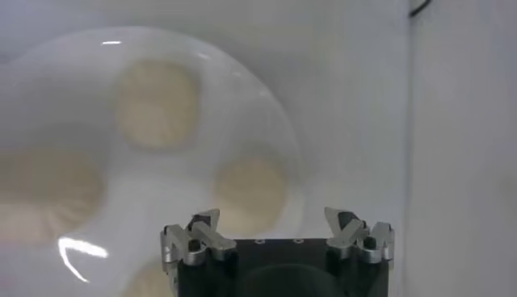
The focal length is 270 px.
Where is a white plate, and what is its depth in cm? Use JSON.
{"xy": [56, 108], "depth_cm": 23.9}
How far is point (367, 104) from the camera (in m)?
0.385
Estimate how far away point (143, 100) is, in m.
0.267
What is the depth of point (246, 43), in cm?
31.8
